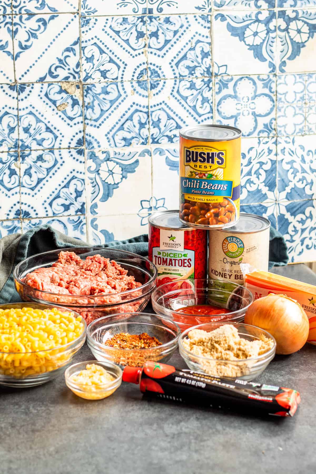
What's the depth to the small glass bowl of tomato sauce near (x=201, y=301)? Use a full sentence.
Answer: In camera coordinates, the small glass bowl of tomato sauce near (x=201, y=301) has a depth of 986mm.
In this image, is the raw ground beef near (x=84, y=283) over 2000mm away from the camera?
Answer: no
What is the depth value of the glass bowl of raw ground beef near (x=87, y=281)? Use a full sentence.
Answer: From the viewpoint of this photo, the glass bowl of raw ground beef near (x=87, y=281) is 959mm away.
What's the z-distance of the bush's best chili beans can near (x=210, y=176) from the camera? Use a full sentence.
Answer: From where the picture was taken, the bush's best chili beans can near (x=210, y=176) is about 907mm away.
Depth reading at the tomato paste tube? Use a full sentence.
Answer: The camera sees the tomato paste tube at a depth of 802mm.
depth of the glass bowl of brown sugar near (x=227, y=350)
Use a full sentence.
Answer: From the lens, the glass bowl of brown sugar near (x=227, y=350) is about 844mm away.
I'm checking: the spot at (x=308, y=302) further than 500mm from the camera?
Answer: yes
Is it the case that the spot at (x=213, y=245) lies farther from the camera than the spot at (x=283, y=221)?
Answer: no
